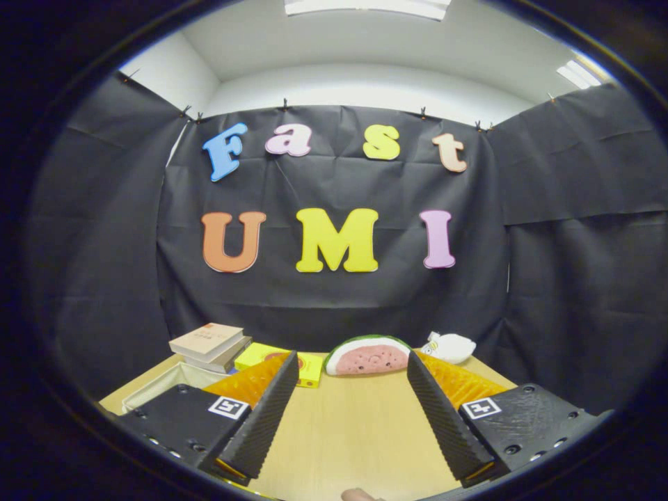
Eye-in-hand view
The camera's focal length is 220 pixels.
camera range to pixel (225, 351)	58.2 centimetres
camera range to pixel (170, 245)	91.4 centimetres
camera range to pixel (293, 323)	91.8 centimetres
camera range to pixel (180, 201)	97.0 centimetres
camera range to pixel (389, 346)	60.9 centimetres
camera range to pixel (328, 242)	95.2 centimetres
